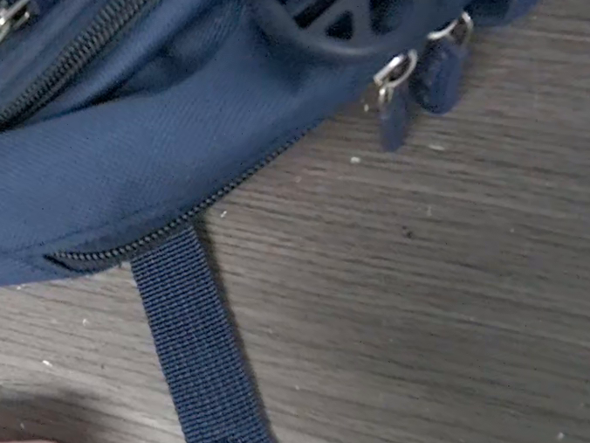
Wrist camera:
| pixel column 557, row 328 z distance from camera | 16cm |
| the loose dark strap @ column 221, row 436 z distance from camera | 16cm |
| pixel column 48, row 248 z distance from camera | 13cm |
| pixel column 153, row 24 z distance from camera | 12cm |
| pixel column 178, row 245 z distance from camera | 17cm |
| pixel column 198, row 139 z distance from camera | 12cm |
